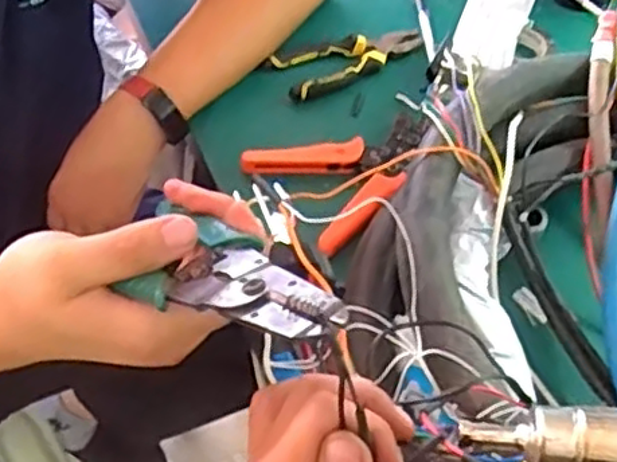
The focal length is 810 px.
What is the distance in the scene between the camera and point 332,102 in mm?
816

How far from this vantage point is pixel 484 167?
645 millimetres

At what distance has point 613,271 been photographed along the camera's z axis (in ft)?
2.05

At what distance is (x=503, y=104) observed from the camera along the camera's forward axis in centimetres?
69.8

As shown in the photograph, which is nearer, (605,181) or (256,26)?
(605,181)

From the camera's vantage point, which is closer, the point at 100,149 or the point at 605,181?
the point at 605,181

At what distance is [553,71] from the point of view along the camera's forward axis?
0.73 meters

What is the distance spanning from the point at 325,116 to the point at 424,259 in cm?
27.5

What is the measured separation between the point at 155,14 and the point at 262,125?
20.6cm

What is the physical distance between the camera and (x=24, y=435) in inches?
47.62

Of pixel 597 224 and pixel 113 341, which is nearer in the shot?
pixel 113 341

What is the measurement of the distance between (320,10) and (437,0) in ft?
0.44

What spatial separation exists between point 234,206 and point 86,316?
0.09m

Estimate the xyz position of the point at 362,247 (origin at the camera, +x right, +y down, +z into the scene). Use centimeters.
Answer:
(4.4, 1.4, 66.2)

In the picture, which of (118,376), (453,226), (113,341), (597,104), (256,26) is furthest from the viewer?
(118,376)

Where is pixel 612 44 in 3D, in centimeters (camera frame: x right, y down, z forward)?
(27.9, -17.1, 74.0)

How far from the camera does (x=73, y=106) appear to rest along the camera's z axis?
898 mm

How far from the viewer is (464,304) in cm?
57.4

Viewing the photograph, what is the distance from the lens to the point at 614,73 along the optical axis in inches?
28.50

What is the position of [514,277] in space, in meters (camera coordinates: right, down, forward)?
(0.173, 0.039, 0.678)

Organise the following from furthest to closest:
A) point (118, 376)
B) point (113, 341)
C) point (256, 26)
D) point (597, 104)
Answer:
1. point (118, 376)
2. point (256, 26)
3. point (597, 104)
4. point (113, 341)

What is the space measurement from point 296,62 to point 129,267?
20.31 inches

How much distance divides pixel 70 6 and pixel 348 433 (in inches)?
24.77
